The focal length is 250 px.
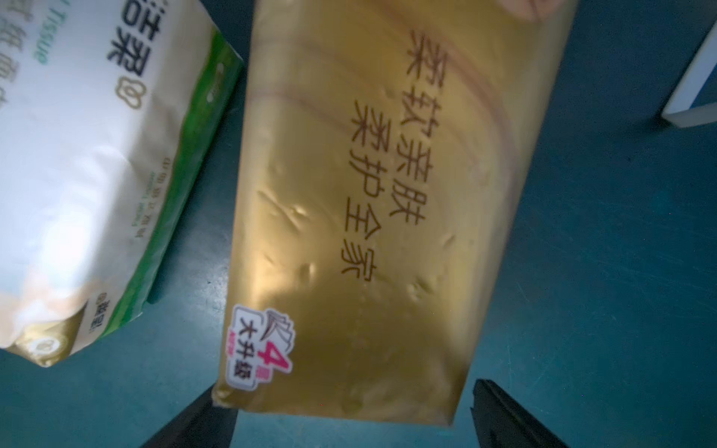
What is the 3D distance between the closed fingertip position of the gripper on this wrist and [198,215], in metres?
0.113

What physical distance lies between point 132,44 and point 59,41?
0.72 inches

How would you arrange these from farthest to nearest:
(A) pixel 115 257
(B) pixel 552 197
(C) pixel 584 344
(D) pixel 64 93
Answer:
(C) pixel 584 344 > (B) pixel 552 197 > (A) pixel 115 257 > (D) pixel 64 93

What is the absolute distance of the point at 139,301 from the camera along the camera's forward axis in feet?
0.427

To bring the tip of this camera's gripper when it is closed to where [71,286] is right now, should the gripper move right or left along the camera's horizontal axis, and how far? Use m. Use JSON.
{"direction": "left", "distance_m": 0.103}

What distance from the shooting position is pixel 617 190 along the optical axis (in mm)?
145

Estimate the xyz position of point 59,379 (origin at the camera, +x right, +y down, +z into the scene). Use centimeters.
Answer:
(-18.1, 8.3, 15.2)

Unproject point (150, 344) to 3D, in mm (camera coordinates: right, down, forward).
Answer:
(-124, 62, 151)

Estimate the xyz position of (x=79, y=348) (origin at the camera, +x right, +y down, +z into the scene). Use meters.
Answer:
(-0.115, 0.044, 0.104)

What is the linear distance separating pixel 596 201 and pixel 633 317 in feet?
0.270

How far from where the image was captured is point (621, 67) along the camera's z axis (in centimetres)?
13.1

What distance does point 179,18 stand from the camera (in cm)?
8.2

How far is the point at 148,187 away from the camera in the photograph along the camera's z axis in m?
0.101

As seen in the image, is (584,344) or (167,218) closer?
(167,218)

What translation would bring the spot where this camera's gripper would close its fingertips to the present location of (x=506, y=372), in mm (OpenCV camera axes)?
(101, 36, 72)

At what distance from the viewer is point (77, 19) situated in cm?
7.3

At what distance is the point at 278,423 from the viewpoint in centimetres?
16.7

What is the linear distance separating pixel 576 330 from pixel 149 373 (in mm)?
272

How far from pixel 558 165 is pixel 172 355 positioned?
0.818ft

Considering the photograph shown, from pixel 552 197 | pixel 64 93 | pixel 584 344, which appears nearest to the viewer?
pixel 64 93

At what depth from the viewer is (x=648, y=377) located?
0.569 feet

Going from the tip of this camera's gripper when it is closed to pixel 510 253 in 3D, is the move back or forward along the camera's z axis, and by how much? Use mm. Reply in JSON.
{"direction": "forward", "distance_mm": 55}

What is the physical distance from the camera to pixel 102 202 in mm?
87

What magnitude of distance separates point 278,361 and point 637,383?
9.94 inches

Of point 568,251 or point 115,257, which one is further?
point 568,251
